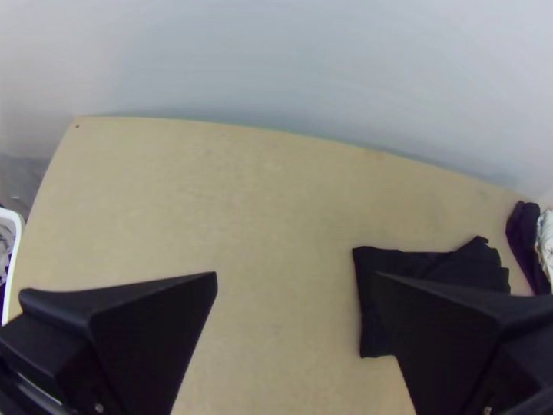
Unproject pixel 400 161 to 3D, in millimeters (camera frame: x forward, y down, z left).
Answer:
(471, -92, -240)

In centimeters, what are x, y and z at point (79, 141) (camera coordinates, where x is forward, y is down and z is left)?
(37.4, -12.0, 36.0)

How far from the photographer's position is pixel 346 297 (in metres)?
0.336

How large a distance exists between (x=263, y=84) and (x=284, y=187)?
168 mm

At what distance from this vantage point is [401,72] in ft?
1.145

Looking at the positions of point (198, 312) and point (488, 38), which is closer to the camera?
point (198, 312)

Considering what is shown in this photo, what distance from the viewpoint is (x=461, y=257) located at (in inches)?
14.56

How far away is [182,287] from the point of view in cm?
7.9

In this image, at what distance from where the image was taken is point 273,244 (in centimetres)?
35.5

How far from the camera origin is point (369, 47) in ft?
1.040

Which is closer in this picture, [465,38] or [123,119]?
[465,38]

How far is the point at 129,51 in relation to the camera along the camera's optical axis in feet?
0.999

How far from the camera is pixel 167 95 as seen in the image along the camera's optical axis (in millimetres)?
395

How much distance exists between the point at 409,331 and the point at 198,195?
0.338 m

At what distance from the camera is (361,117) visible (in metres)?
0.444

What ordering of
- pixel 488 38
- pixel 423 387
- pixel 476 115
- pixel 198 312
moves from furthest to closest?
pixel 476 115 > pixel 488 38 > pixel 198 312 > pixel 423 387

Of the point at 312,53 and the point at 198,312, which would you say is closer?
the point at 198,312

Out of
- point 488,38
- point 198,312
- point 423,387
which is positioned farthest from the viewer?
point 488,38

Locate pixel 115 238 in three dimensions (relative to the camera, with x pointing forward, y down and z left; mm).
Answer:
(318, 42, 224)

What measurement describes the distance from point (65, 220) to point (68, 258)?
0.061 m

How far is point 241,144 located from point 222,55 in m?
0.147

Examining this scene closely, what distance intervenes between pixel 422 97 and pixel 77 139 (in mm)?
625

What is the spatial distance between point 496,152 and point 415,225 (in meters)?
0.365
